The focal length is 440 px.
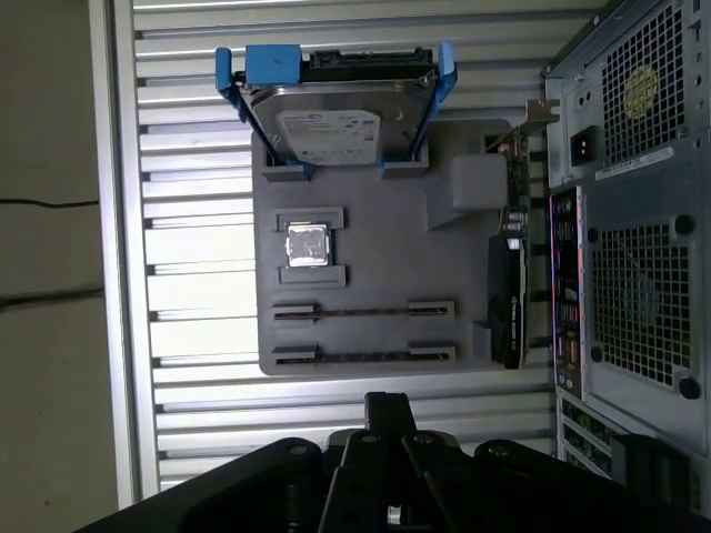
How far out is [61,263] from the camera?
3.733 feet

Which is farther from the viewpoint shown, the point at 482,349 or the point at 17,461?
the point at 17,461

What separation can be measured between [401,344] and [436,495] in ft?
0.915

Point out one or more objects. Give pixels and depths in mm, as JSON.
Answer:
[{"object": "small silver CPU chip", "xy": [308, 243], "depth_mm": 351}, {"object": "grey holder", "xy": [367, 251], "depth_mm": 362}, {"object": "ram", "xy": [364, 355], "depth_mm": 361}, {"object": "green expansion card", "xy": [510, 289], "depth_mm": 292}]

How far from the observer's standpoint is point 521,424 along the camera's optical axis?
1.211 ft

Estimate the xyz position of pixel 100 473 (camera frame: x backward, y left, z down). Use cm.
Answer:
(-114.7, 67.5, 53.5)

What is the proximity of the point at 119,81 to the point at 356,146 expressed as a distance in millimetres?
223

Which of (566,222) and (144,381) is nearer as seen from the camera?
(566,222)

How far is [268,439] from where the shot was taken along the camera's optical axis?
371mm

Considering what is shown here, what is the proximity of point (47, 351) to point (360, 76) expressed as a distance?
4.166ft

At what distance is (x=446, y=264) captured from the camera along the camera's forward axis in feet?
1.189

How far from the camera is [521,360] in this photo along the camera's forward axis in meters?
0.296

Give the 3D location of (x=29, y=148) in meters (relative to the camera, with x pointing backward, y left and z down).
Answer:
(-1.146, 0.862, -0.325)

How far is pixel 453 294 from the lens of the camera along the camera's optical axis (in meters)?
0.363

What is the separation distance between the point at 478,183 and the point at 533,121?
0.057 metres

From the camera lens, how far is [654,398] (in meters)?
0.243

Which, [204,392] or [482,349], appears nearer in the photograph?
[482,349]

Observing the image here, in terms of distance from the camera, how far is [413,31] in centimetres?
36.8
